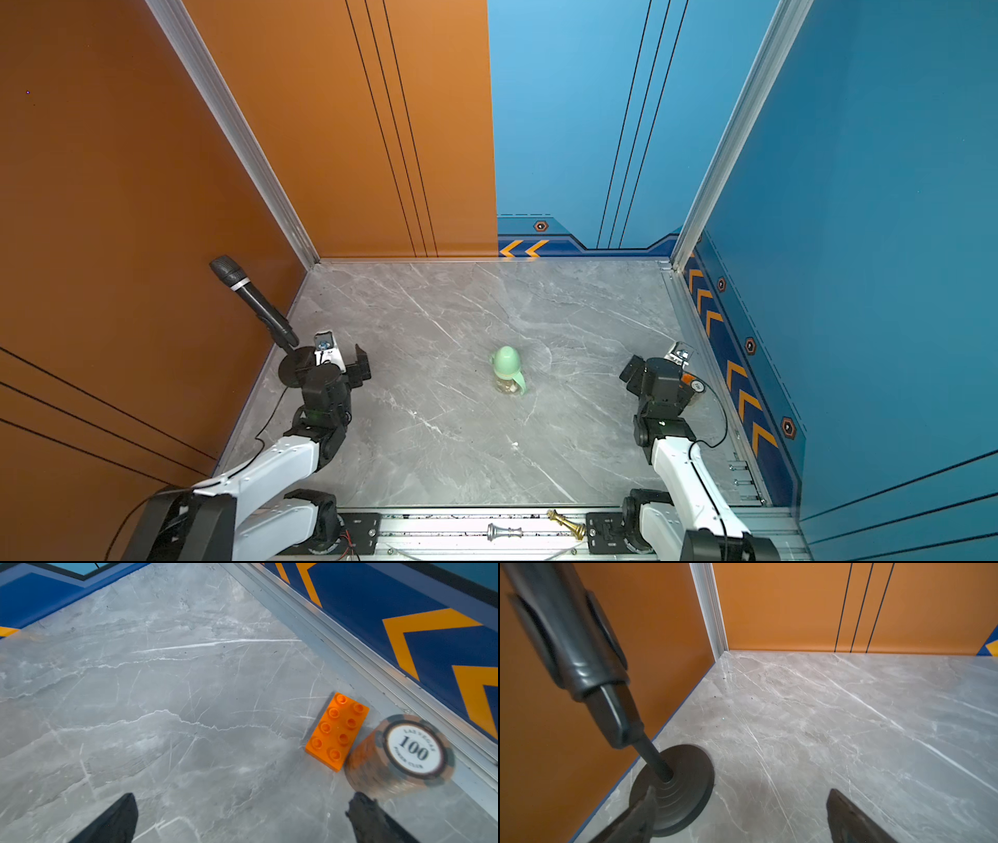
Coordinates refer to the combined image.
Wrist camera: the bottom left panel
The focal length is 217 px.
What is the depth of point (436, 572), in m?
0.181
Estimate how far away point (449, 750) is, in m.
0.127
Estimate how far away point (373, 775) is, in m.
0.143
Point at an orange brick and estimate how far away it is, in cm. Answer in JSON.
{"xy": [336, 730], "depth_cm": 19.8}
